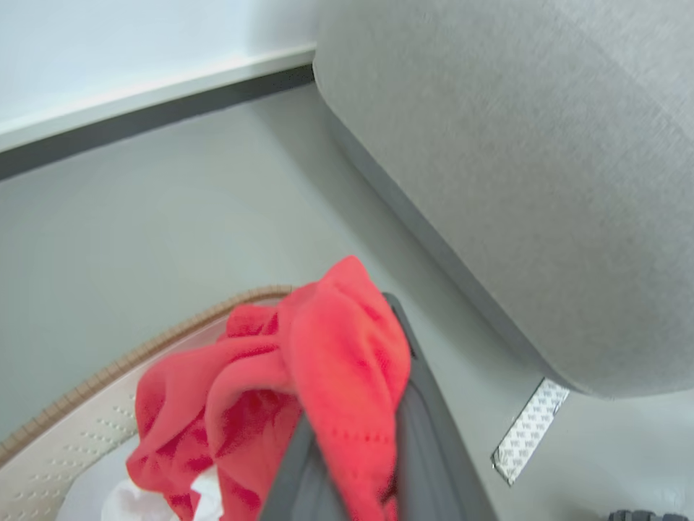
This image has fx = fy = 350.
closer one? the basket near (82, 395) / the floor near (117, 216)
The nearer one is the basket.
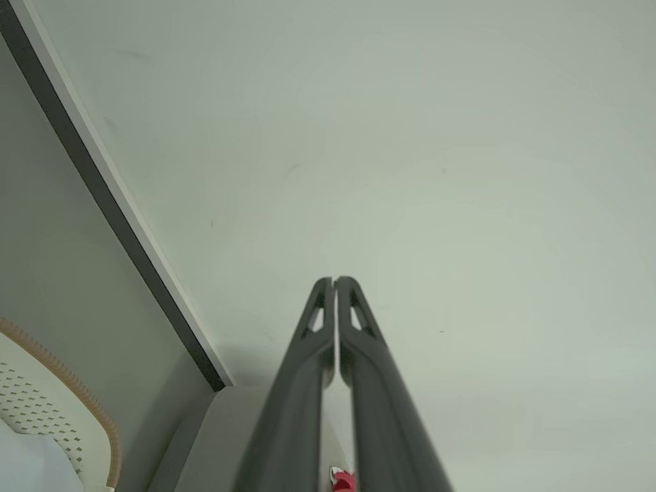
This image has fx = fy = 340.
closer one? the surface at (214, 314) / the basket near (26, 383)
The nearer one is the basket near (26, 383).
